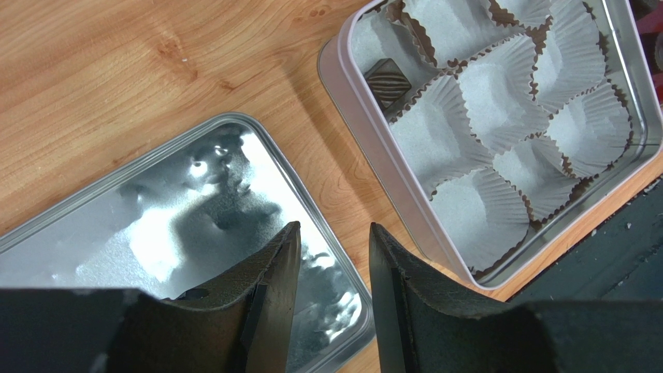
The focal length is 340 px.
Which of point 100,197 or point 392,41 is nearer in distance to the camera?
point 100,197

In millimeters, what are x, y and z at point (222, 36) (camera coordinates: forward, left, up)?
(197, 67, 90)

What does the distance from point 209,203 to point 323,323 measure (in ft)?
0.380

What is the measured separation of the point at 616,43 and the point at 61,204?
35.2 centimetres

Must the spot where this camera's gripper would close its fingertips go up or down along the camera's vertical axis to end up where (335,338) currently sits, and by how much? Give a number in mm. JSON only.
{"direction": "down", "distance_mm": 88}

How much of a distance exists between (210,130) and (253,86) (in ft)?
0.122

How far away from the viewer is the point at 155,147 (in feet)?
0.611

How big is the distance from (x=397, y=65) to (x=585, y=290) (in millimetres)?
275

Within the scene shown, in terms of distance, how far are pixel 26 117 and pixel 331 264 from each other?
192mm

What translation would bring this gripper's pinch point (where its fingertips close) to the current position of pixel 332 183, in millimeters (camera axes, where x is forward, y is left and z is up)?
(78, 2, 23)

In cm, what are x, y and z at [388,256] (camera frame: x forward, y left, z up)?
(10.2, -1.6, -2.0)

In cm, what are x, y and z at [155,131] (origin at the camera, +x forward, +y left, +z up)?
(19.3, 10.4, 3.3)

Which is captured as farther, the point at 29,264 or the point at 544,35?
the point at 544,35

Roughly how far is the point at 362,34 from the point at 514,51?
0.328ft

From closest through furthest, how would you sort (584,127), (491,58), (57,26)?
(57,26)
(491,58)
(584,127)

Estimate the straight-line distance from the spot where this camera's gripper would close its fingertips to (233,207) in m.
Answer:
0.087

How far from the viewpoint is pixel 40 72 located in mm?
174

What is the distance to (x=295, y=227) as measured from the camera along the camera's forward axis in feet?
0.440

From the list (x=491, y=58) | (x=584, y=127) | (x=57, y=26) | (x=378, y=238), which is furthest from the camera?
(x=584, y=127)

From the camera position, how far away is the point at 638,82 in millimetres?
224

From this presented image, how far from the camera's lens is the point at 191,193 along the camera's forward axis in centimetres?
20.1

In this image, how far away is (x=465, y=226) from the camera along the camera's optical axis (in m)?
0.243

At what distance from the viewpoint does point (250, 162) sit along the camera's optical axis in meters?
0.208

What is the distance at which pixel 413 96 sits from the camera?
0.694ft

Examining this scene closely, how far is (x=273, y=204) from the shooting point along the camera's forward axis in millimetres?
216

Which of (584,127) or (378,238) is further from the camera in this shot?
(584,127)

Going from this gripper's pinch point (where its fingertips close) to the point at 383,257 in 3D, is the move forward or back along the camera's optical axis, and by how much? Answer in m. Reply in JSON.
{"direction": "back", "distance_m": 0.048}
